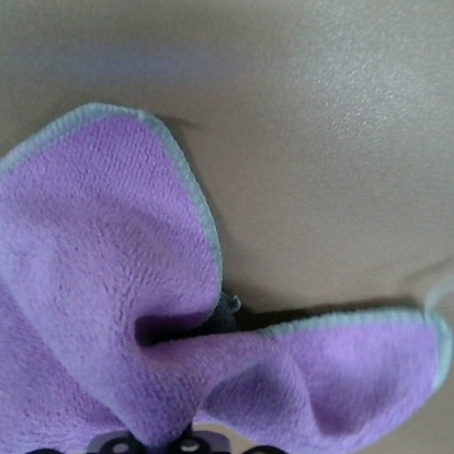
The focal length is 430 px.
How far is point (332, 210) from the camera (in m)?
0.152
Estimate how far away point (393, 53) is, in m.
0.131
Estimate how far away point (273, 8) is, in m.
0.128
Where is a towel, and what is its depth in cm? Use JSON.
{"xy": [100, 309], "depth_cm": 13.3}
